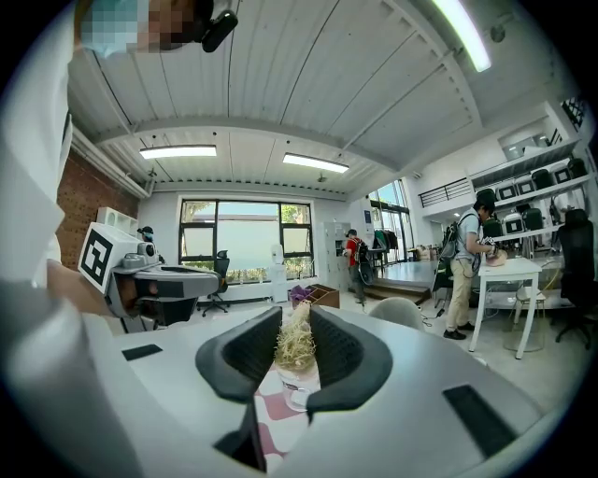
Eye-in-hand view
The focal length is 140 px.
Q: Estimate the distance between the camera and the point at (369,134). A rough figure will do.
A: 1.9 meters
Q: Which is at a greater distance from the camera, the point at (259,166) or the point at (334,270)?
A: the point at (334,270)
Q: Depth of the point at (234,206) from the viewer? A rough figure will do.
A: 3.6 meters
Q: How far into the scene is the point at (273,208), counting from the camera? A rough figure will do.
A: 3.9 meters
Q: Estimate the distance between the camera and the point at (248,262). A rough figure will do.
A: 3.5 meters
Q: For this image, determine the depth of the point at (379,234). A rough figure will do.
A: 4.4 meters
